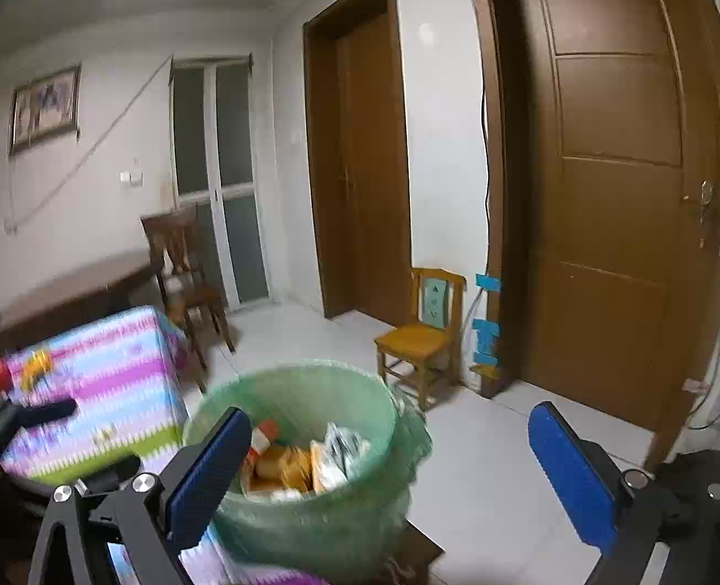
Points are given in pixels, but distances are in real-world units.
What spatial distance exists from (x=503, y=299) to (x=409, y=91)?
0.940 metres

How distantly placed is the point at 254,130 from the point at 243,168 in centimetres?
29.8

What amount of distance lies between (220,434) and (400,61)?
5.078 feet

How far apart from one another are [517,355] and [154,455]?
4.603ft

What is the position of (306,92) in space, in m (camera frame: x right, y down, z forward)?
(-0.354, -1.237, 1.812)

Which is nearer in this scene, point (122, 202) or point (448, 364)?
point (448, 364)

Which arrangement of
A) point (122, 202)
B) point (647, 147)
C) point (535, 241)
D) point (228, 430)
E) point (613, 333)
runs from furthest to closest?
point (122, 202)
point (535, 241)
point (613, 333)
point (647, 147)
point (228, 430)

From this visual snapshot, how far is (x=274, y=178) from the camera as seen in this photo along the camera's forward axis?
2.412m

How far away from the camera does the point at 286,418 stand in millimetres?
431

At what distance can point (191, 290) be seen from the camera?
1993 mm

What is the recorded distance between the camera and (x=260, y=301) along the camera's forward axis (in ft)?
8.627

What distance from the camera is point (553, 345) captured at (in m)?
1.207

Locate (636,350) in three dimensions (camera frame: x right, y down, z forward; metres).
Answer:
(1.001, 0.193, 0.914)

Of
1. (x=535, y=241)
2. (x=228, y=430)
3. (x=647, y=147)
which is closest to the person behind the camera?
(x=228, y=430)

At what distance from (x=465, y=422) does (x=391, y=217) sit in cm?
111.4

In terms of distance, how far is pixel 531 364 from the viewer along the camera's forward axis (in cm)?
130.8

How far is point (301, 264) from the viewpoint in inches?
94.50

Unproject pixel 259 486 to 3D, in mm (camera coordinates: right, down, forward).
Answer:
(-128, 233, 351)

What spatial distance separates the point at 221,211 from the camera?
2295mm

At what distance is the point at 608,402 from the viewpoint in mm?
1035

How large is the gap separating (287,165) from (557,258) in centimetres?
185.0

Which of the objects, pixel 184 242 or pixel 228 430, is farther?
pixel 184 242

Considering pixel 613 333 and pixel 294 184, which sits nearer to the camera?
pixel 613 333
